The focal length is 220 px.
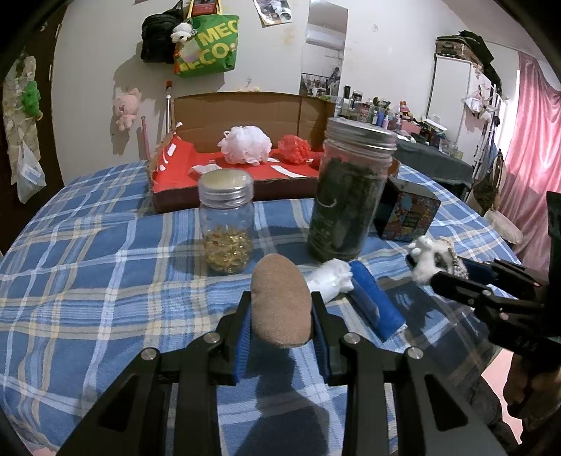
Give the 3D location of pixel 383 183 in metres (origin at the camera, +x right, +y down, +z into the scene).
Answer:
(0.081, -0.048, 0.153)

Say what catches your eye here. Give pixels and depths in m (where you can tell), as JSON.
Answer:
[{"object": "plaid table", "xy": [87, 245]}, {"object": "cardboard box", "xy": [245, 116], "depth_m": 0.405}]

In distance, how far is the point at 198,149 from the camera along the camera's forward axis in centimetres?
41.7

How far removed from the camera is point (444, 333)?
139mm

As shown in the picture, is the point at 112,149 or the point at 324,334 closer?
the point at 324,334

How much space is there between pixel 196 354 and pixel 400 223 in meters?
0.244

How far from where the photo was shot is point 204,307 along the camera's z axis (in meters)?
0.148

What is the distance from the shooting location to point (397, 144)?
824 millimetres

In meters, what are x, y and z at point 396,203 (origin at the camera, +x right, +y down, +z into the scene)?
(0.127, -0.044, 0.210)

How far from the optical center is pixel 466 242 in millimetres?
256

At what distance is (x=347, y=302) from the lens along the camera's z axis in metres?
0.165

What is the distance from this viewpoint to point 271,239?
0.219 meters

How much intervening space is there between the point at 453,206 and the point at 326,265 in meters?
0.413

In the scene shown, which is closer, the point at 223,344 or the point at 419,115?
the point at 223,344

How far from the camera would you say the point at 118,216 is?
0.218 m

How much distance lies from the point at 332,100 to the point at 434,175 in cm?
82.9

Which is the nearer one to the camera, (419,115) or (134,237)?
(134,237)

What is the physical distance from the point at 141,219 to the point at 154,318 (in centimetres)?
13.6
